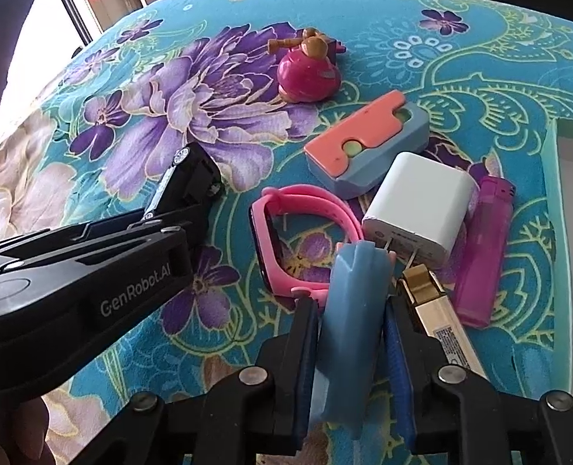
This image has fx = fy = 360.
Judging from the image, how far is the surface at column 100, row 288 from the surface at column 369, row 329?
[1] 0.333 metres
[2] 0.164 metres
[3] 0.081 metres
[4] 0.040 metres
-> 3
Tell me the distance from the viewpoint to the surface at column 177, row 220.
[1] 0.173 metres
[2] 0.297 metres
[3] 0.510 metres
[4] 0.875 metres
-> 1
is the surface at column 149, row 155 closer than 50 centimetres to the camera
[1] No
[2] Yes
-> 2
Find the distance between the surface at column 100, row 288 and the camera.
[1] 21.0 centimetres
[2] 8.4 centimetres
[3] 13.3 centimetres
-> 2
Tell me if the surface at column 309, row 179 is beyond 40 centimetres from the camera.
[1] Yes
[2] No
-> 2
